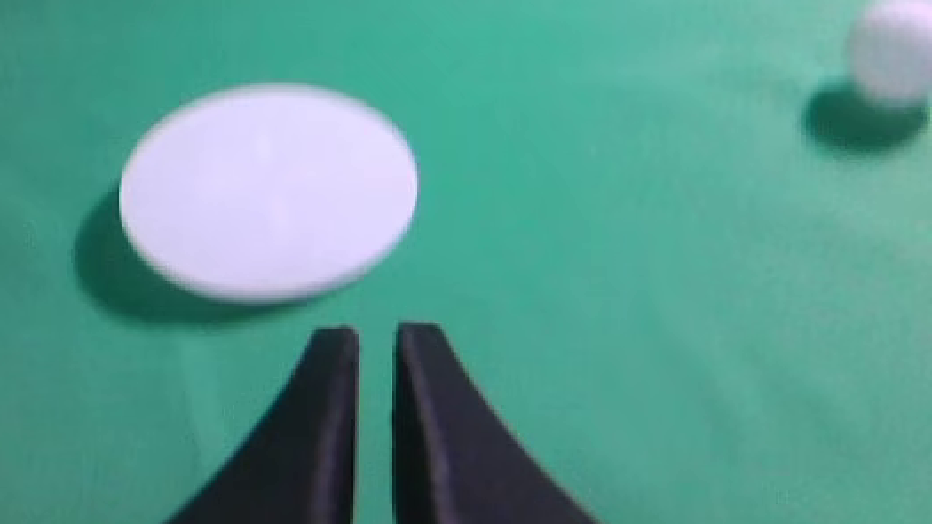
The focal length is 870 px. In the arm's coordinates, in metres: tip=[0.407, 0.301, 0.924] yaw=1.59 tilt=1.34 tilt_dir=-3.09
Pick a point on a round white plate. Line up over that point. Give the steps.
Round white plate: at (267, 192)
Where the gripper would land: below the picture
Offset right in the picture ≈ -0.056 m
Offset up in the picture ≈ 0.200 m
Picture right, in the arm's axes = (cos(yaw), sin(yaw)) = (cos(1.59), sin(1.59)) = (-0.019, 1.000)
Picture up, in the arm's axes = (-sin(yaw), cos(yaw)) = (-1.000, -0.019)
Move = offset right × picture right + offset up × picture up = -0.056 × (-0.019, 1.000) + 0.200 × (-1.000, -0.019) = (-0.199, -0.060) m
Goal = tip + move = (0.407, 0.301) + (-0.199, -0.060) = (0.208, 0.241) m
Distance to move = √((-0.199)² + (-0.060)²) = 0.208 m
Already lined up (within 0.02 m)? 0.208 ≥ 0.02, so no
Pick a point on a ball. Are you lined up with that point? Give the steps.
Ball: at (890, 39)
Where the gripper would land: below the picture
Offset right in the picture ≈ 0.185 m
Offset up in the picture ≈ 0.218 m
Picture right, in the arm's axes = (cos(yaw), sin(yaw)) = (cos(1.59), sin(1.59)) = (-0.019, 1.000)
Picture up, in the arm's axes = (-sin(yaw), cos(yaw)) = (-1.000, -0.019)
Move = offset right × picture right + offset up × picture up = 0.185 × (-0.019, 1.000) + 0.218 × (-1.000, -0.019) = (-0.222, 0.181) m
Goal = tip + move = (0.407, 0.301) + (-0.222, 0.181) = (0.185, 0.482) m
Distance to move = √((-0.222)² + 0.181²) = 0.286 m
Lined up (within 0.02 m)? 0.286 ≥ 0.02, so no
